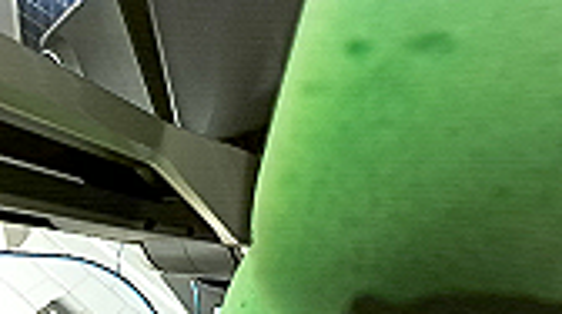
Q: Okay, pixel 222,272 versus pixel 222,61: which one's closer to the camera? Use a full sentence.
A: Of pixel 222,272 and pixel 222,61, the shallower in depth is pixel 222,272.
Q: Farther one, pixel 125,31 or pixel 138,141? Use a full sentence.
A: Comparing pixel 138,141 and pixel 125,31, the more distant object is pixel 125,31.
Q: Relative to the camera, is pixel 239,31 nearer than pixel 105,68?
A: yep
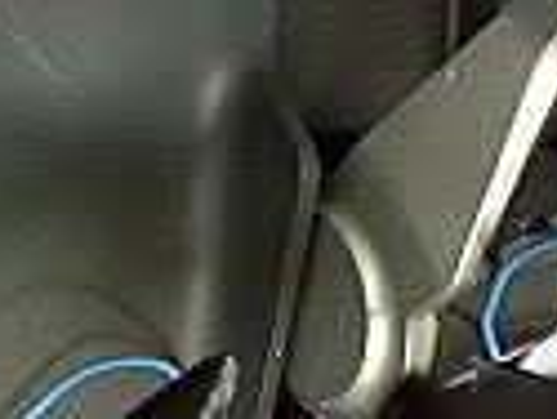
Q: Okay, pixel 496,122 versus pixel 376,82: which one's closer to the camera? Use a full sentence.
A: Of pixel 496,122 and pixel 376,82, the shallower in depth is pixel 496,122.
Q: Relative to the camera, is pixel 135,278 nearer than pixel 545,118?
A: nope
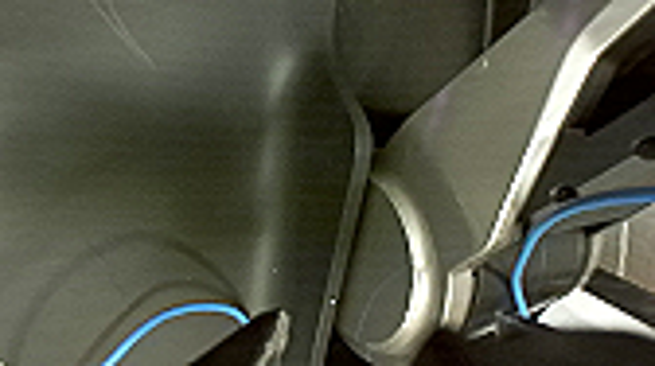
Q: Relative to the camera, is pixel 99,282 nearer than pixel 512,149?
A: nope
